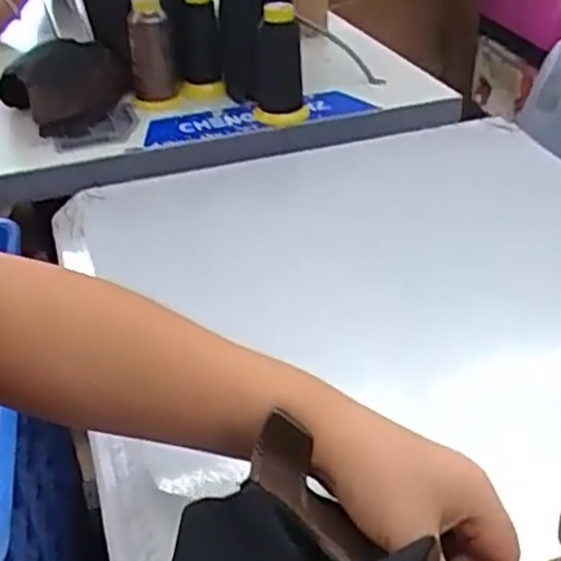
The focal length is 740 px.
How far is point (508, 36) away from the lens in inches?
64.08

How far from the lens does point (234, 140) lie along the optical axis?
30.70 inches

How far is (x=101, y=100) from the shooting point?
2.677ft

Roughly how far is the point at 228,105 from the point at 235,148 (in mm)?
80

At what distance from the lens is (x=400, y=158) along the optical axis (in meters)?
0.812

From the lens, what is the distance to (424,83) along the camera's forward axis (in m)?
0.867

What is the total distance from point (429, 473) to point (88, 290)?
20.1 centimetres

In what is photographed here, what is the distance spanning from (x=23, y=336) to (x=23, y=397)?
33 mm

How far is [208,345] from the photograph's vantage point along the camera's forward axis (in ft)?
1.276

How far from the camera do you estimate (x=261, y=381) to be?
37.8 cm

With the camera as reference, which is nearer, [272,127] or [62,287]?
[62,287]

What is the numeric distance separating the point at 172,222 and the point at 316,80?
0.256 meters

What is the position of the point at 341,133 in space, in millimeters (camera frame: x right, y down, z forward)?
(65, -157, 797)

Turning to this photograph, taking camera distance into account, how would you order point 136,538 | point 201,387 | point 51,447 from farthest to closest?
1. point 51,447
2. point 136,538
3. point 201,387

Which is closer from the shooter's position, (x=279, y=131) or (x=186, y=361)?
(x=186, y=361)

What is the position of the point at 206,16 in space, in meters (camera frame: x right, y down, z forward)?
(-0.081, -0.287, 0.811)

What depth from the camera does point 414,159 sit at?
813 millimetres

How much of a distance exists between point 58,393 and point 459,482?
212 mm

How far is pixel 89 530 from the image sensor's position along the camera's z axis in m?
1.035

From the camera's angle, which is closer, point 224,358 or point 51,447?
point 224,358

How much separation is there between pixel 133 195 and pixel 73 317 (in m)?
0.399

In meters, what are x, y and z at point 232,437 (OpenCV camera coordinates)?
(-0.026, 0.083, 0.388)

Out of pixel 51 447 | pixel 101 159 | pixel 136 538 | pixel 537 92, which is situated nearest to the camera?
pixel 136 538
